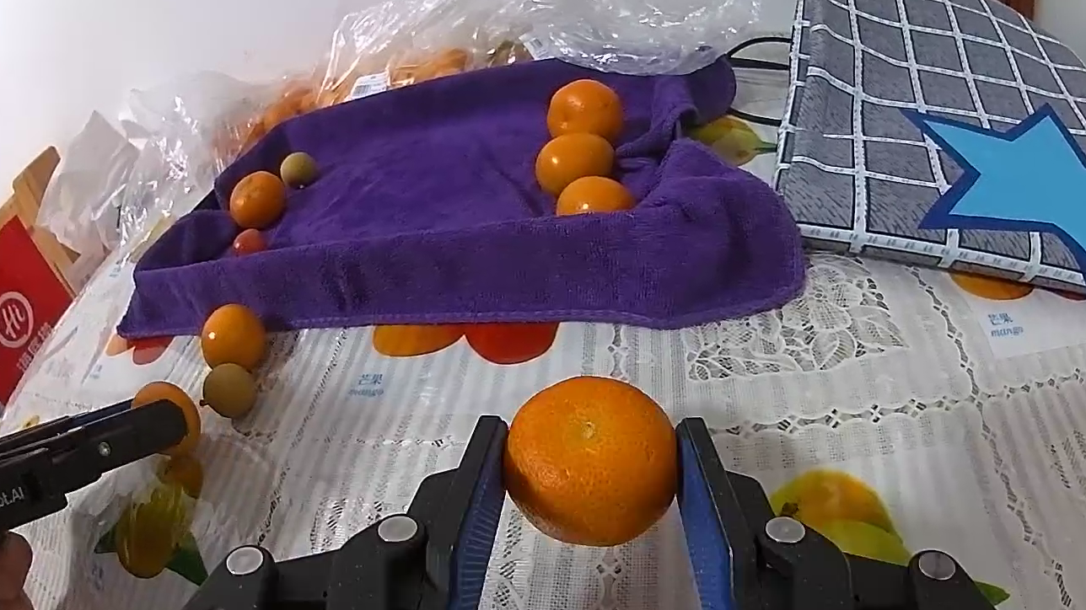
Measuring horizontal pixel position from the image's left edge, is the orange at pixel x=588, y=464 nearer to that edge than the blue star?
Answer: Yes.
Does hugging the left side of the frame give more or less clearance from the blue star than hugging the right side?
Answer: More.
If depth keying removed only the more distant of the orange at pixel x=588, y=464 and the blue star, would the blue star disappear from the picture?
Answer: Yes.
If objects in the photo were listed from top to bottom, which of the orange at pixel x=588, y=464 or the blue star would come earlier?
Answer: The blue star.
